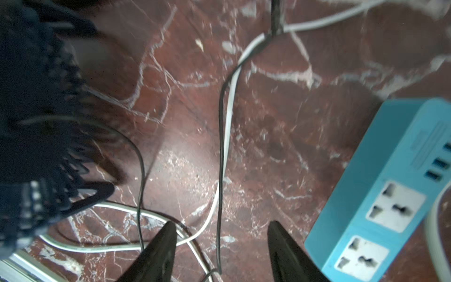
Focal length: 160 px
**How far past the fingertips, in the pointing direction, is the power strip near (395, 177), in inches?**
Around 1.4 inches.

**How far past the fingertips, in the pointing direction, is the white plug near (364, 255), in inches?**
Around 0.7 inches.

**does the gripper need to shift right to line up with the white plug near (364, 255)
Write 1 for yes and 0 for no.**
1

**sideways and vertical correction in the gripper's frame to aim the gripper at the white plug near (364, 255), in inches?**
Right 4.7 inches, down 2.2 inches.

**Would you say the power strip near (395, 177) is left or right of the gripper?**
Right.

